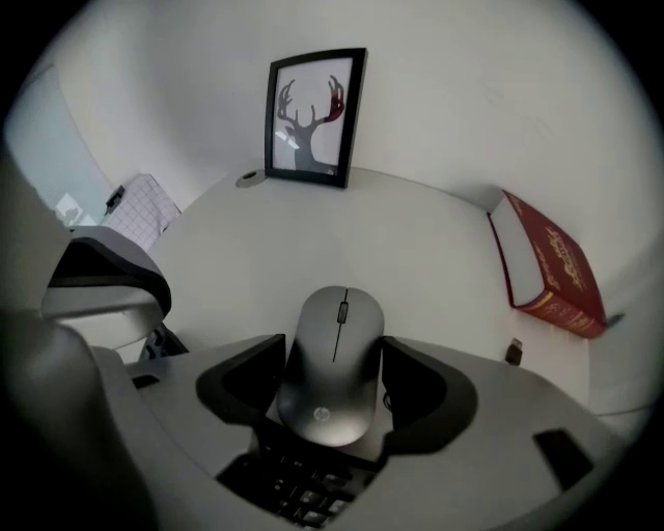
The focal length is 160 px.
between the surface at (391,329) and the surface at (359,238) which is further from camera the surface at (359,238)
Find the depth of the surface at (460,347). roughly 99 millimeters
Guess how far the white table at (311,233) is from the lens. roughly 169 millimeters
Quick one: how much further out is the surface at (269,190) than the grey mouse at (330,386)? roughly 156 millimeters
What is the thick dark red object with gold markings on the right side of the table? It is a thick hardcover book.
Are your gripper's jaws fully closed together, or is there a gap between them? There is a gap between the jaws, with a computer mouse in it.
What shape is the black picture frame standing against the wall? Rectangular
